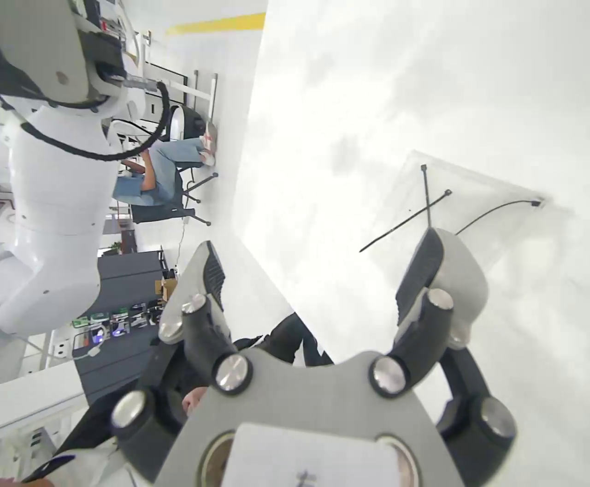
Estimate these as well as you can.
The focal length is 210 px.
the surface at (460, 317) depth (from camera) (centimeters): 7.3
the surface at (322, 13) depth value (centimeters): 28.2
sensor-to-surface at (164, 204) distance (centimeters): 209.0
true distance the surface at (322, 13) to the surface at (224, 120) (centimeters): 223.7
